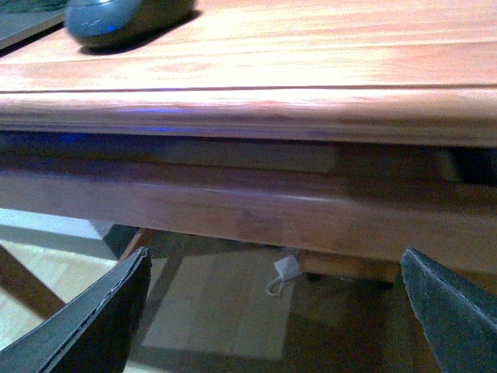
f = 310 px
Question: What is the up/down distance the TCP must travel in the tool frame to align with the mouse seen at (x=101, y=23)?
(a) 6.4 centimetres down
(b) 6.4 centimetres up
Answer: (b)

Question: Left or right of the gripper: the mouse seen at (x=101, y=23)?
(a) left
(b) right
Answer: (a)

Question: if the hand moves 7 centimetres straight ahead, does it still fall short of the mouse seen at (x=101, y=23)
(a) No
(b) Yes
Answer: (b)

